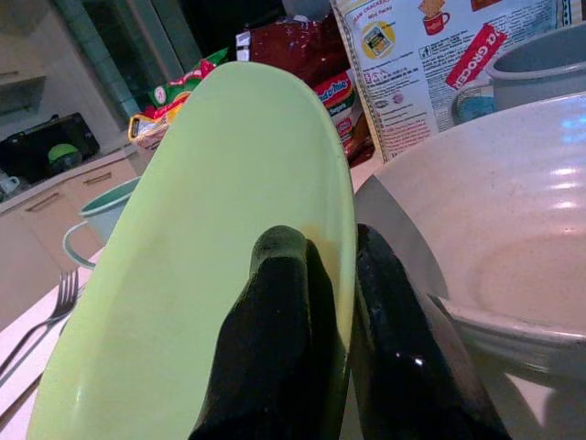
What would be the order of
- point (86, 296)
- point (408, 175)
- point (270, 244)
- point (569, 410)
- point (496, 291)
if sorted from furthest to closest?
point (86, 296), point (408, 175), point (496, 291), point (569, 410), point (270, 244)

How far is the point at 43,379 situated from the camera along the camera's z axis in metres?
0.221

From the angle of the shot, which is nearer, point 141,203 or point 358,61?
point 141,203

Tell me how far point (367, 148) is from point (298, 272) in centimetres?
37.1

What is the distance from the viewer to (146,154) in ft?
1.529

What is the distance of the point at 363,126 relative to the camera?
1.336 feet

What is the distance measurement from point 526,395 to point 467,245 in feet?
0.253

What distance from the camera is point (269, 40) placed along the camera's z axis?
15.59 inches

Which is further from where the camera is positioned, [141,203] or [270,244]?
[141,203]

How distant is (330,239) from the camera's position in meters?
0.087

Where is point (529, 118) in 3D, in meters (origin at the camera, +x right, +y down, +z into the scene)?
(0.125, -0.051, 0.194)

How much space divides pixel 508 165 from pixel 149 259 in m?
0.217

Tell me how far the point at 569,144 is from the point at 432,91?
4.57 inches

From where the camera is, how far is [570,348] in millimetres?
86

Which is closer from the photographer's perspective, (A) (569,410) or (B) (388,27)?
(A) (569,410)

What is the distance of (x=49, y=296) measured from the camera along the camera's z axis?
414 millimetres

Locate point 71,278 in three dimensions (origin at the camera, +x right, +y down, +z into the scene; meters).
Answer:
(-0.244, 0.069, 0.399)

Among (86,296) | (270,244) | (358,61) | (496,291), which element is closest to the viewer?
(270,244)

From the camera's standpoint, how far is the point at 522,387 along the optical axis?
0.134 metres

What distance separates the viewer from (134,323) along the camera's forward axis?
21.4 centimetres

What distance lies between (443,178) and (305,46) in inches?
9.16

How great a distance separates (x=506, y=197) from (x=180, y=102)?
40.8 cm

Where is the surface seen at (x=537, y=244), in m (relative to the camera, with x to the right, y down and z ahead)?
(0.122, 0.015, 0.183)
